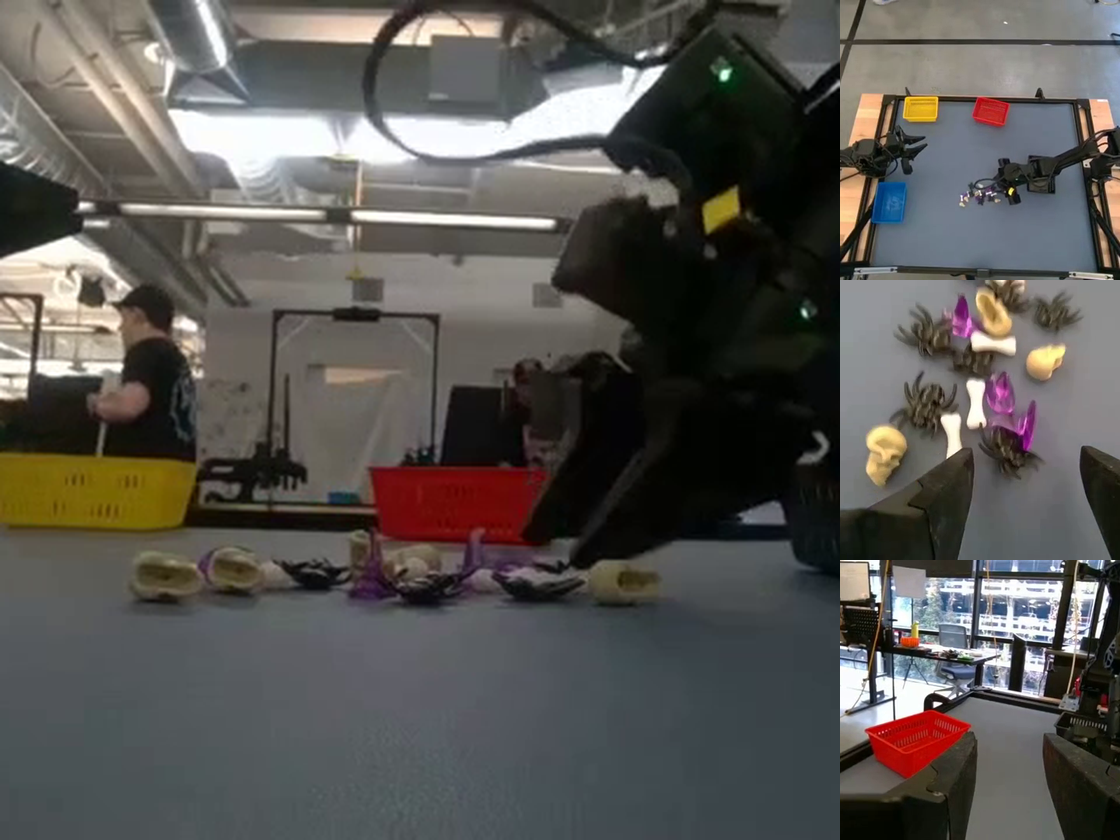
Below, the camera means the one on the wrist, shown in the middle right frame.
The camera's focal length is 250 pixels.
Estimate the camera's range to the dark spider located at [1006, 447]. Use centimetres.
11.7
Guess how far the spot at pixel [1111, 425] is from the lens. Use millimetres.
126
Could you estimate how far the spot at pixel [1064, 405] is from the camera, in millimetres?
129
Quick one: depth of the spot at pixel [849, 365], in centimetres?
13.1
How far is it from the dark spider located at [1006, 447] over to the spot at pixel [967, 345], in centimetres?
5.9
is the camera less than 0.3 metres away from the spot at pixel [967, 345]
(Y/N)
Y
